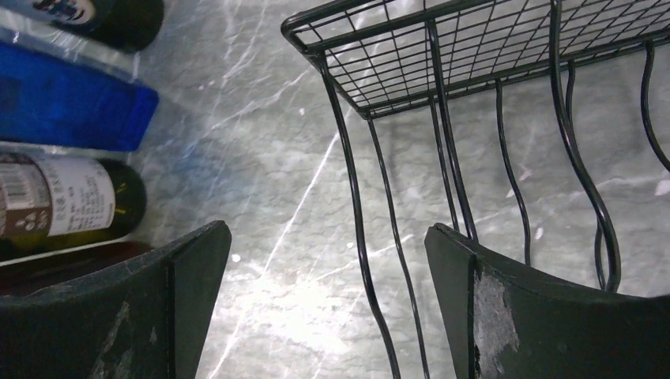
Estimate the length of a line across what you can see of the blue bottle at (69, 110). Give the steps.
True span ~ 5.9 cm
Edge pixels: (62, 146), (80, 65)
Span in pixels = sqrt((80 - 62)**2 + (146 - 65)**2) = 83 px
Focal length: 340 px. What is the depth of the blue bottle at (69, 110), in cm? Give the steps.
Distance from the camera = focal length * true span / span in pixels = 340 * 5.9 / 83 = 24.2 cm
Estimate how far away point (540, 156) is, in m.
0.224
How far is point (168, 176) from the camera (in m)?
0.297
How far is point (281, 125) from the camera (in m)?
0.269
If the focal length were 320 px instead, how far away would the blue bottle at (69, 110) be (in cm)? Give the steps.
Distance from the camera = focal length * true span / span in pixels = 320 * 5.9 / 83 = 22.7 cm
